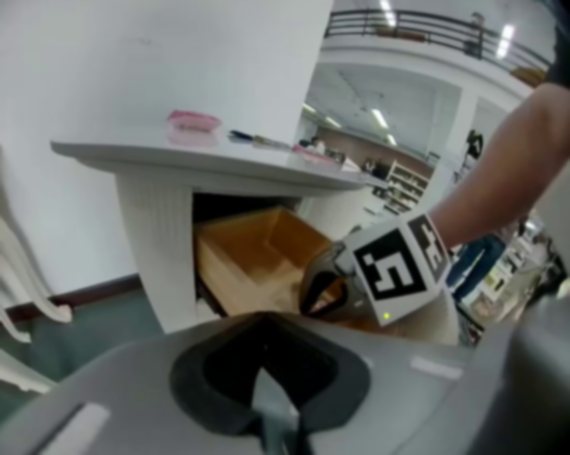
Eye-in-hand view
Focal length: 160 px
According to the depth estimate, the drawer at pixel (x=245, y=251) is 0.360 meters from the camera.
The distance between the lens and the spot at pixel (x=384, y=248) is 0.125 meters.
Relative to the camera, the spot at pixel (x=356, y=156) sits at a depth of 5.438 meters.
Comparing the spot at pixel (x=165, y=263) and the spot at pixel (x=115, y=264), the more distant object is the spot at pixel (x=115, y=264).
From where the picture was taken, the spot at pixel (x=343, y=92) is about 3.462 meters away.
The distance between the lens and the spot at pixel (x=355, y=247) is 0.146 meters.
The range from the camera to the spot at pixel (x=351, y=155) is 5.469 meters.
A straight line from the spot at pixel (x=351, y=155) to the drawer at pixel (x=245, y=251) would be 6.237 meters long.
